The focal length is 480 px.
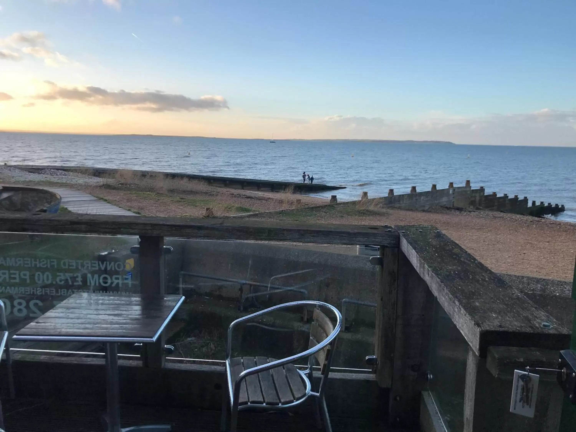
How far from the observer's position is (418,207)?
939 inches

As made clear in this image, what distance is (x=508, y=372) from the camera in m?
1.38

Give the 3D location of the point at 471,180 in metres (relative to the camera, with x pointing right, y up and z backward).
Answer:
(29.46, 5.74, -76.38)

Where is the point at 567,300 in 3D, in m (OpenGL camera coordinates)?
(3.39, -1.02, -5.78)

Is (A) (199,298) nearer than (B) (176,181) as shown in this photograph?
Yes

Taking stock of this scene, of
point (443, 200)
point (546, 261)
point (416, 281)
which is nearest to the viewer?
point (416, 281)

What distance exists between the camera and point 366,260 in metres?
3.03

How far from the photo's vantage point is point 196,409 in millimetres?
3076

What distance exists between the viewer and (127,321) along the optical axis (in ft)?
7.98

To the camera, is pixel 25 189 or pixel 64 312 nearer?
pixel 64 312

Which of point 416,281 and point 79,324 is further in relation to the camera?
point 416,281

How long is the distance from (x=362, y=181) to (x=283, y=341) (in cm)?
6239

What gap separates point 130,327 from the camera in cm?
233

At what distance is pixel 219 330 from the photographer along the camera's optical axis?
125 inches

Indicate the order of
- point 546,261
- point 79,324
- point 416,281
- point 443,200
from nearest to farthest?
point 79,324 < point 416,281 < point 546,261 < point 443,200

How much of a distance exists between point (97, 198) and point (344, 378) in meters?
18.4

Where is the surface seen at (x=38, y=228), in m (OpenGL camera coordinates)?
(-1.59, -0.08, -3.04)

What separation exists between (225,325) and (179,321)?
0.31 m

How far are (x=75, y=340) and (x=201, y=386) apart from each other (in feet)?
3.63

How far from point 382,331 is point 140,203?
17.5m

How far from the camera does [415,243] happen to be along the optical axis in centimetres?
265

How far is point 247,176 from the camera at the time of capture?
6272cm

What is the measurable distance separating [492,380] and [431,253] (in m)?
0.96
